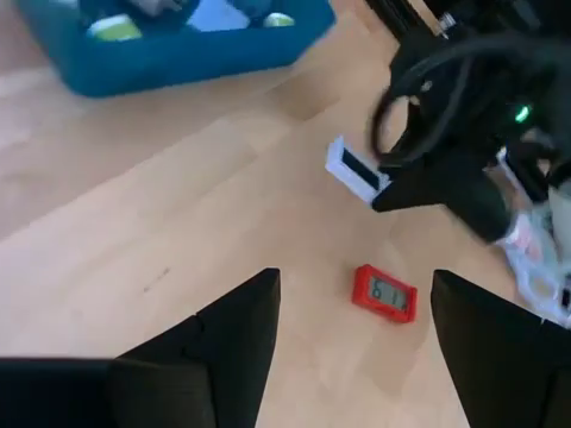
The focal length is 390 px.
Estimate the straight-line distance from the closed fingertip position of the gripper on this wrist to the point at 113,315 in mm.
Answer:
190

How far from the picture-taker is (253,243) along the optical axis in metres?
0.314

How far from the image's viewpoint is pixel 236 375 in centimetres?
7.0

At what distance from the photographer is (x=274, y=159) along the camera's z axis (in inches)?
14.13

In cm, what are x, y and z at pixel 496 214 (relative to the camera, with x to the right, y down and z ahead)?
(13.8, 0.0, 24.0)

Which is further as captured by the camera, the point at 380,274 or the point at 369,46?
the point at 369,46

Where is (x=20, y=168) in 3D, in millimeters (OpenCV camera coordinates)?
(-165, -29, 254)

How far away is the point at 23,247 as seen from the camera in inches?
9.33

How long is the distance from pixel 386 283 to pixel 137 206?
21.9 centimetres

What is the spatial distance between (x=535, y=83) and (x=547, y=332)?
0.729 ft

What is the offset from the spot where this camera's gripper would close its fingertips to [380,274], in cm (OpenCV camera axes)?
(6.8, 3.5, 24.1)

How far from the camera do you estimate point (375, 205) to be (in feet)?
1.152

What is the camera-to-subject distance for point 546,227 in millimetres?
527

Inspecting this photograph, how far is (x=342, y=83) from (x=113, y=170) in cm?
28.7

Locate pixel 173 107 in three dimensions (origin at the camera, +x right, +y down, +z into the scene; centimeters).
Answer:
(-9.2, -8.8, 32.7)

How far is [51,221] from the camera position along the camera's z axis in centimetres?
25.0

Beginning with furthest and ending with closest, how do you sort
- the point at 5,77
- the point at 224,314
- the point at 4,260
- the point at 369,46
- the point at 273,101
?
1. the point at 369,46
2. the point at 273,101
3. the point at 5,77
4. the point at 4,260
5. the point at 224,314

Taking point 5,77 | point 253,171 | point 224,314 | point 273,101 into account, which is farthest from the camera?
point 273,101

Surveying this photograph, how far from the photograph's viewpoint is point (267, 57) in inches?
14.85

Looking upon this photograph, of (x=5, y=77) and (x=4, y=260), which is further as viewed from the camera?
(x=5, y=77)

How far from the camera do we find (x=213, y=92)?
1.164 ft

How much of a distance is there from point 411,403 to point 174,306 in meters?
0.220

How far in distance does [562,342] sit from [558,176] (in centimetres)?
50.9

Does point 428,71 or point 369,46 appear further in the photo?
point 369,46

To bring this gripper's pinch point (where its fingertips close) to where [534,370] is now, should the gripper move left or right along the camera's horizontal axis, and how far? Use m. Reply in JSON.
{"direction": "right", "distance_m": 0.021}

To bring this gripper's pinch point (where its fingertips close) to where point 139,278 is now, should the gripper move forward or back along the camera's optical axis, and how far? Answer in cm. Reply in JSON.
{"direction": "forward", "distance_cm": 15.3}

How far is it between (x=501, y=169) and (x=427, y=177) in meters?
0.372
